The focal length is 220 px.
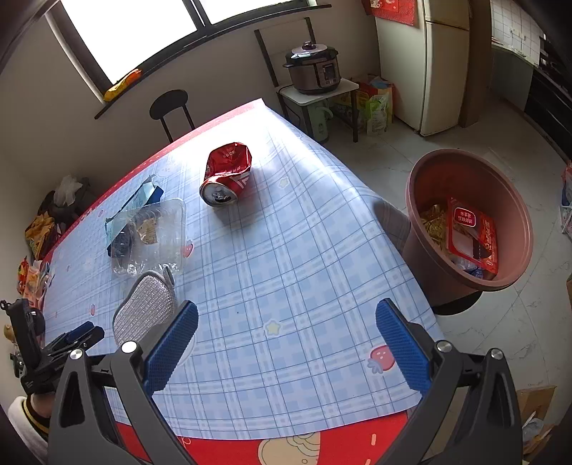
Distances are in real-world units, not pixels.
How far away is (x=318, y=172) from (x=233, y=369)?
0.832ft

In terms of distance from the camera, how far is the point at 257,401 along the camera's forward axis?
185 mm

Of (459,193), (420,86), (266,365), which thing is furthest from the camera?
(420,86)

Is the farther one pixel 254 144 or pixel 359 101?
pixel 359 101

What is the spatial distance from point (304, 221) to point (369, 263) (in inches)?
3.71

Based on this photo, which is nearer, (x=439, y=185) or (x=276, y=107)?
(x=439, y=185)

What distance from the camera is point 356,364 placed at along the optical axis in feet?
0.557

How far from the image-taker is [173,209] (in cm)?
29.7

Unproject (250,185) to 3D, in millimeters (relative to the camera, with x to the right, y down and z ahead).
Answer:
(-53, -80, 329)

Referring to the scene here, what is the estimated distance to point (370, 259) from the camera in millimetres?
192

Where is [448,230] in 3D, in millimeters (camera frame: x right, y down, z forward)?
(271, -12, 291)

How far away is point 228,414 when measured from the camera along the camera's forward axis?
0.182 meters

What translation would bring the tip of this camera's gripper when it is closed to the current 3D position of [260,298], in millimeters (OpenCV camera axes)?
(-28, 32, 111)

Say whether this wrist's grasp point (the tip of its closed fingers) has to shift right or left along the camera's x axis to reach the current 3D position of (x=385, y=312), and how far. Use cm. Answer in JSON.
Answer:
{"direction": "right", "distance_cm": 5.0}

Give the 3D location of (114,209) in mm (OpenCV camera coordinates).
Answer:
(-454, -77, 457)

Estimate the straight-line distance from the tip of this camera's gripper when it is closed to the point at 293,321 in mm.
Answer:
101

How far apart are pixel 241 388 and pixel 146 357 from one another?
180 millimetres

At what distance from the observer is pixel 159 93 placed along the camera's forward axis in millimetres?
904

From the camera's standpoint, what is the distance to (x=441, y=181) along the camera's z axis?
33.3 centimetres

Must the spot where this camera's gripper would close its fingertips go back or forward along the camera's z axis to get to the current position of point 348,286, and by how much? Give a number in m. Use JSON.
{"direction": "forward", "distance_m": 0.071}

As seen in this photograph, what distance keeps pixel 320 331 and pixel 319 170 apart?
186mm

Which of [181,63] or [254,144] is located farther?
[181,63]

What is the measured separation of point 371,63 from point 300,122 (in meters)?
0.834

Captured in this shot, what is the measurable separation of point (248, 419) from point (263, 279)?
6.53 inches

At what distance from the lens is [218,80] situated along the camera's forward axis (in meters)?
1.014

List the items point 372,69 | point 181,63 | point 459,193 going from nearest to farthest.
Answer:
point 459,193 < point 181,63 < point 372,69

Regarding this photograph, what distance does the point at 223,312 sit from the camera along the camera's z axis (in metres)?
0.245
